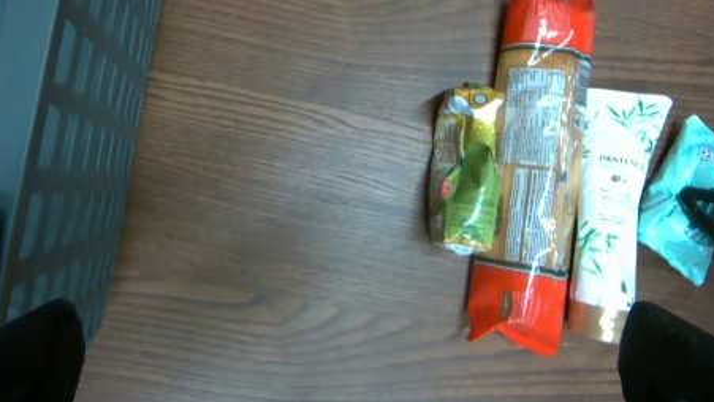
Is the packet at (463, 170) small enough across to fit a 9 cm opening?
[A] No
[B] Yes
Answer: B
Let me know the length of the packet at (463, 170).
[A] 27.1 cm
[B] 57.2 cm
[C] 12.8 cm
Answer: C
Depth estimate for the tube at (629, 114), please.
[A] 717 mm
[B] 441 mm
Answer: B
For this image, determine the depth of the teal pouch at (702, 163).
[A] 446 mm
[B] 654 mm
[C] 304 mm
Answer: A
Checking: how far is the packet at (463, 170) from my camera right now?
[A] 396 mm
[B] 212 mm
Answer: A
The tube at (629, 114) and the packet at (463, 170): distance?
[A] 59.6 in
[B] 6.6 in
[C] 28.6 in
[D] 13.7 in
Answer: B
